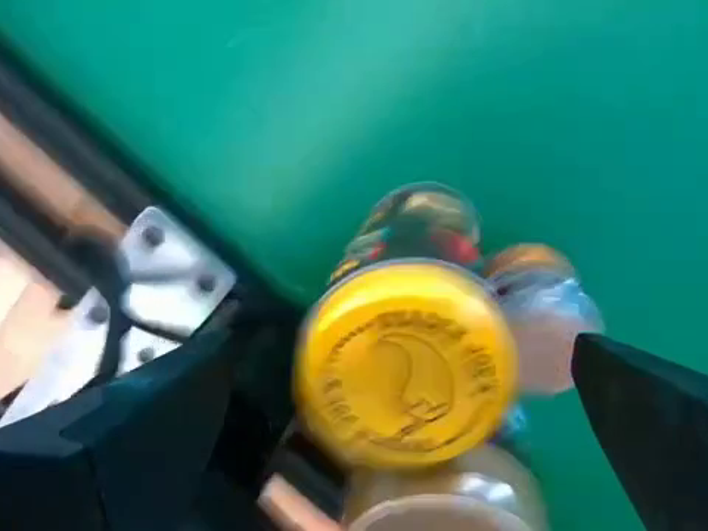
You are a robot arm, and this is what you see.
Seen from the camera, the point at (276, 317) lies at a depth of 0.216 meters.
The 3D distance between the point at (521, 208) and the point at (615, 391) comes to 0.127 meters.
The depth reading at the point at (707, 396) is 0.073 meters.
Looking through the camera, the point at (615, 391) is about 0.082 meters away.
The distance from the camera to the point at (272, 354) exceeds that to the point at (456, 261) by 0.081 meters.
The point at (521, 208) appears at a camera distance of 0.198 meters.
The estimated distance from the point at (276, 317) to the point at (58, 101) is 0.136 meters.
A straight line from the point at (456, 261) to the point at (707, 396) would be 0.059 meters long.
